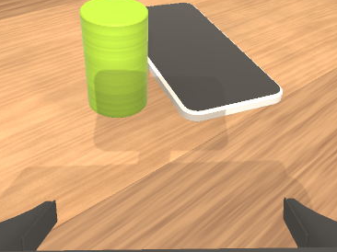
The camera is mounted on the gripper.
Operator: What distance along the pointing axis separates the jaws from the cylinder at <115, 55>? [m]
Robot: approximately 0.085 meters
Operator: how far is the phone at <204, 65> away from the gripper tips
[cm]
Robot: approximately 16.1 centimeters
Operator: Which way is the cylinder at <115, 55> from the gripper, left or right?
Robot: left
